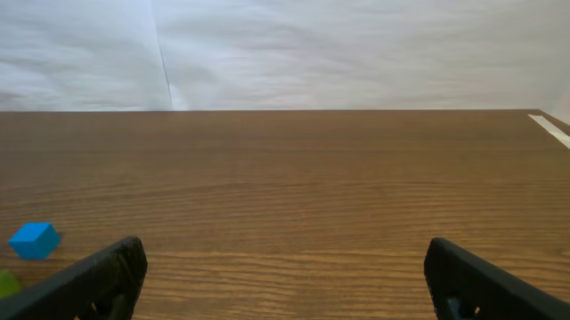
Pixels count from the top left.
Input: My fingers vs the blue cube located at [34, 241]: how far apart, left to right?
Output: That's 25.7 cm left.
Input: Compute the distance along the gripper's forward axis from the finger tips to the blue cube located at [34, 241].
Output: That'd be 14.3 cm.
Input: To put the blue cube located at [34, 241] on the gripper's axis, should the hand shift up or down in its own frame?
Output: It's down in the gripper's frame.
